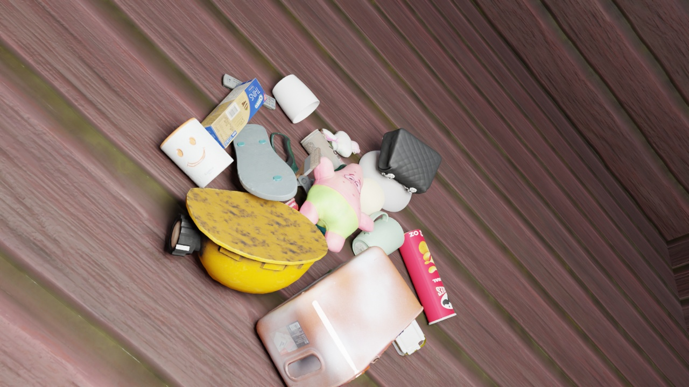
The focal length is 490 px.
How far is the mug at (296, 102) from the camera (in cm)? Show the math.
Edges: (281, 79), (309, 115)
True span parallel to the image plane ≈ 11.0 cm
Span in the image = √((309 − 281)² + (115 − 79)²) = 46 px
Distance = focal length × true span ÷ span in the image = 490 × 11.0 ÷ 46 = 117.2 cm
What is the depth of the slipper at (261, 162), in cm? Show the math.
Edges: (242, 129), (290, 199)
True span parallel to the image plane ≈ 16.7 cm
Span in the image = √((290 − 242)² + (199 − 129)²) = 85 px
Distance = focal length × true span ÷ span in the image = 490 × 16.7 ÷ 85 = 96.3 cm
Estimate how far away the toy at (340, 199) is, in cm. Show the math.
Edges: (328, 159), (329, 250)
True span parallel to the image plane ≈ 18.8 cm
Span in the image = √((329 − 328)² + (250 − 159)²) = 91 px
Distance = focal length × true span ÷ span in the image = 490 × 18.8 ÷ 91 = 101.2 cm
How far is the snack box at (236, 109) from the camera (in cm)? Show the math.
Edges: (260, 84), (211, 135)
True span parallel to the image plane ≈ 14.5 cm
Span in the image = √((260 − 211)² + (135 − 84)²) = 71 px
Distance = focal length × true span ÷ span in the image = 490 × 14.5 ÷ 71 = 100.1 cm
